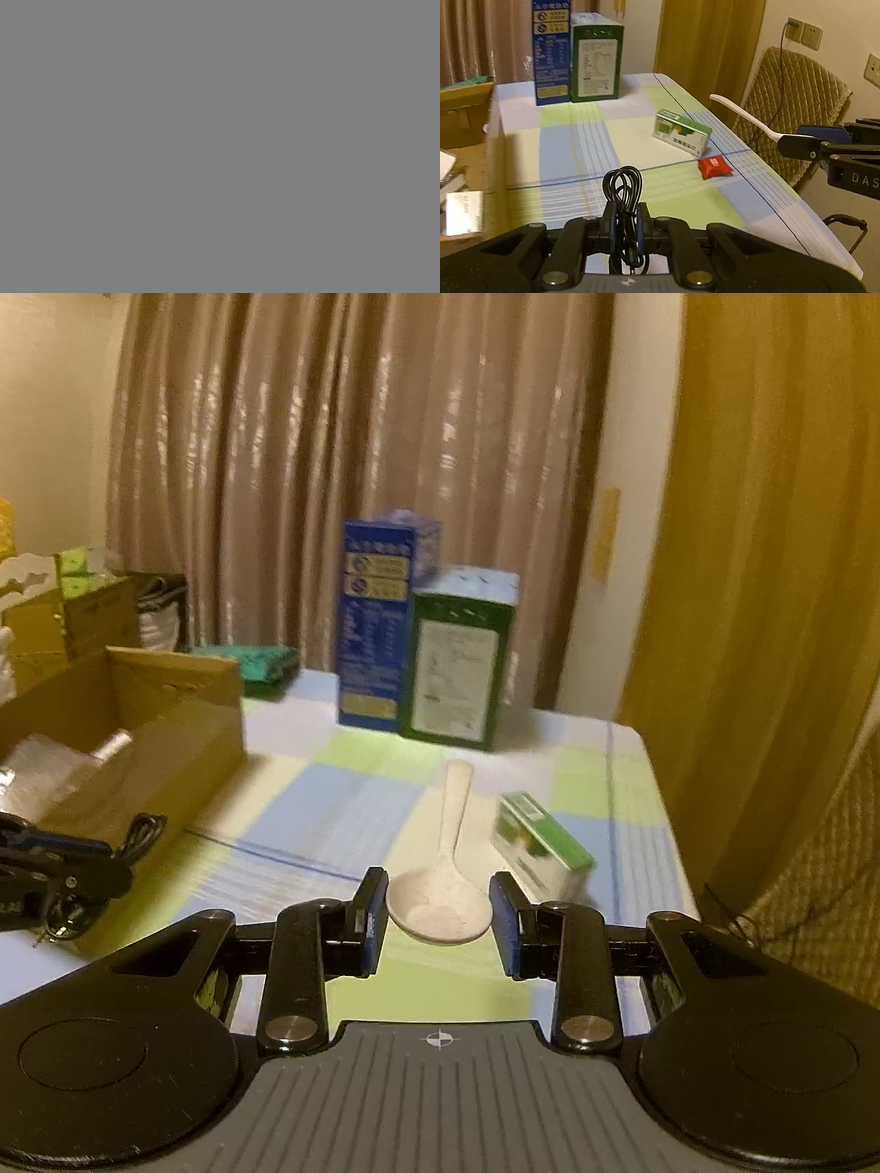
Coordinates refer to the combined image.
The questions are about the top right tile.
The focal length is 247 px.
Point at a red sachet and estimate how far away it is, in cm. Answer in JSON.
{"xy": [714, 167], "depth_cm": 43.5}
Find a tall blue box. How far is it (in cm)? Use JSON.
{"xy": [551, 49], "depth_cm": 52.3}
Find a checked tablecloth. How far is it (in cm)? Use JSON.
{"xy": [564, 148], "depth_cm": 47.1}
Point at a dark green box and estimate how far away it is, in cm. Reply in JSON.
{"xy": [596, 62], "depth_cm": 57.6}
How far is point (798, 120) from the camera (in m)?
0.75
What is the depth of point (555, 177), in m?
0.41
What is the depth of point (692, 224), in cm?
35.0
